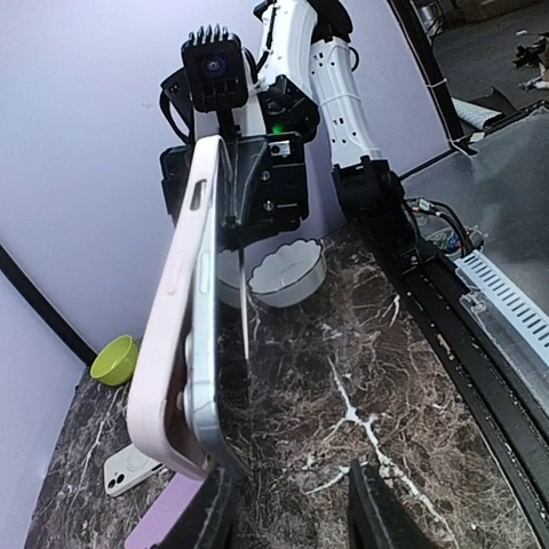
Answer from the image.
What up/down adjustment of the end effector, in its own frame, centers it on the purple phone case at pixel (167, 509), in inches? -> down 13.1 in
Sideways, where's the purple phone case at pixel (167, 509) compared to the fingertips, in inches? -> left 5.6 in
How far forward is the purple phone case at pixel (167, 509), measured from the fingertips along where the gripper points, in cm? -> ~18.9 cm
